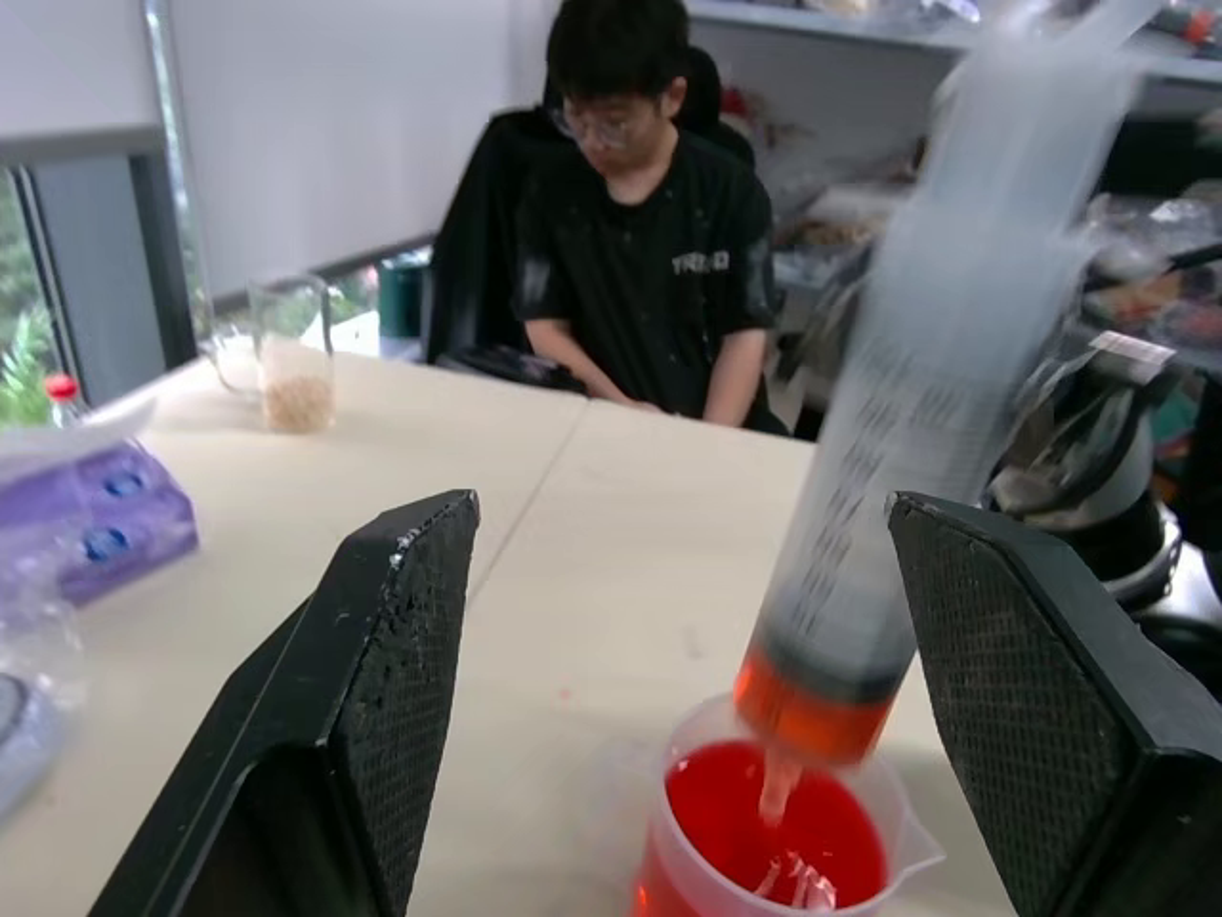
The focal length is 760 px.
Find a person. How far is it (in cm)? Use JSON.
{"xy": [650, 230], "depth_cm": 110.5}
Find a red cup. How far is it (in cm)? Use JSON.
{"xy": [776, 862], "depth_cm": 27.3}
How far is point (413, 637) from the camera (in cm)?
7.4
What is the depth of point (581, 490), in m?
0.61
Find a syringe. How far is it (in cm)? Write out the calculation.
Position in the image: (917, 421)
Opposite edges: (851, 330), (1017, 395)
Size in the image = sqrt((1017 - 851)**2 + (395 - 330)**2) = 178 px
Physical size ~ 4.2 cm
Distance from the camera = focal length * physical size / size in the image = 760 * 4.2 / 178 = 17.9 cm
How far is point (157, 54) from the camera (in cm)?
87.1
